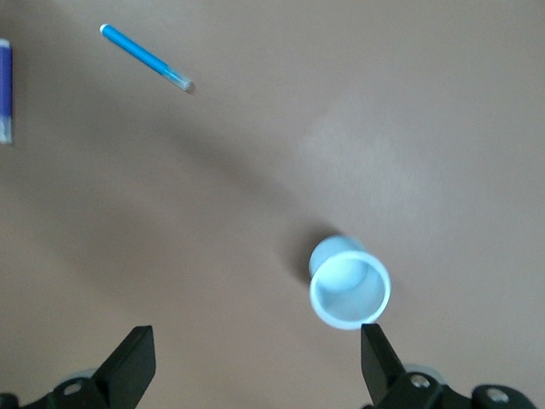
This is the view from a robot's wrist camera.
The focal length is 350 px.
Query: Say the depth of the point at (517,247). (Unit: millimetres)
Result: approximately 468 millimetres
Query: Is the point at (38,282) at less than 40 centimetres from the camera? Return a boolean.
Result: false
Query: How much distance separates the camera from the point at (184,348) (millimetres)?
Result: approximately 531 millimetres
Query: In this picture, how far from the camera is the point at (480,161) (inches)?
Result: approximately 17.8 inches
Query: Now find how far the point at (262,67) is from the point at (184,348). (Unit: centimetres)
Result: approximately 41.9 centimetres
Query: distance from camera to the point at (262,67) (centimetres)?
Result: approximately 45.6 centimetres
